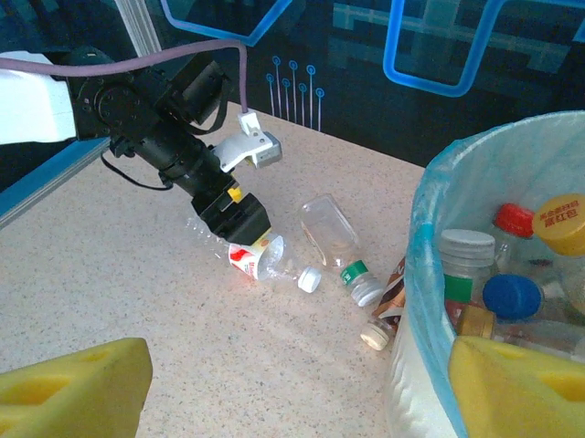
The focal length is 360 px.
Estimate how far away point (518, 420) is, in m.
0.07
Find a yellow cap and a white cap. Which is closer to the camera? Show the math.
Yellow cap: pixel (559, 221), depth ≈ 18.4 cm
White cap: pixel (309, 278), depth ≈ 50.4 cm
Compare the depths: 18.4 < 50.4
Answer: yellow cap
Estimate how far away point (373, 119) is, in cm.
62.2
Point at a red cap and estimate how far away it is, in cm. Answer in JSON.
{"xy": [513, 218], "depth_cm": 28.4}
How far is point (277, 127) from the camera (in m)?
0.73
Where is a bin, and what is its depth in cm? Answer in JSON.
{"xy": [526, 161], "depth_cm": 26.3}
